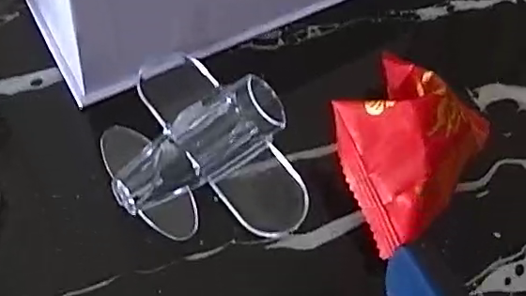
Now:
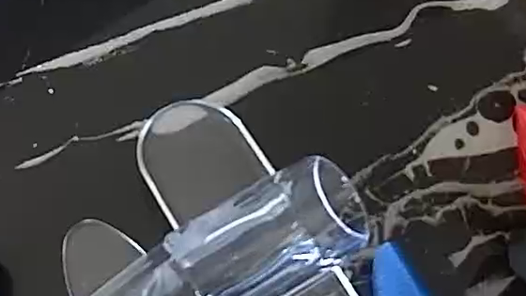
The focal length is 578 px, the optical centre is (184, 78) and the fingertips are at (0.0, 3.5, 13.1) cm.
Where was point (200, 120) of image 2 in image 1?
[326, 242]
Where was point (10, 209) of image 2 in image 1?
[178, 291]
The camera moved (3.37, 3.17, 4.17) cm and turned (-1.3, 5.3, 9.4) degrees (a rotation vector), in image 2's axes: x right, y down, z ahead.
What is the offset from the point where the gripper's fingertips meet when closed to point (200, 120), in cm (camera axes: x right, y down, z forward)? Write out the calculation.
Match in image 1: (326, 242)
Lens distortion: too large to triangulate
Depth by eye ~ 14.4 cm
Right of the camera = (x - centre x) * depth / focal length = (200 - 184) * 14.4 / 578 = 0.4 cm
Down from the camera = (y - centre y) * depth / focal length = (120 - 78) * 14.4 / 578 = 1.0 cm
From the fingertips = (right, down, depth) - fingertips = (0.4, 1.0, 14.4) - (0.0, 3.5, 13.1) = (0.4, -2.5, 1.3) cm
Would the fingertips close on that exact spot? no
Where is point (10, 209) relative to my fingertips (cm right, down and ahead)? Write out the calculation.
Match in image 1: (178, 291)
Lens distortion: noticeable, but triangulation still works here
With the camera's turn undone = (178, 291) rotated by (1.3, -5.3, -9.4) degrees = (159, 279)
Disparity in x = 159 - 10 = 149 px
Pixels from centre = 159 - 184 = -25 px
Depth = (focal length * move right - pixels from centre * move ahead) / disparity = (578 * 3.37 - (-25) * 4.17) / 149 = (1947.86 - (-104.25)) / 149 = 2052.11 / 149 = 13.8 cm
Right of the camera ~ -4.4 cm
Down from the camera ~ 3.3 cm
From the fingertips = (right, down, depth) - fingertips = (-4.4, 3.3, 13.8) - (0.0, 3.5, 13.1) = (-4.4, -0.2, 0.7) cm
Would the fingertips close on that exact spot? maybe
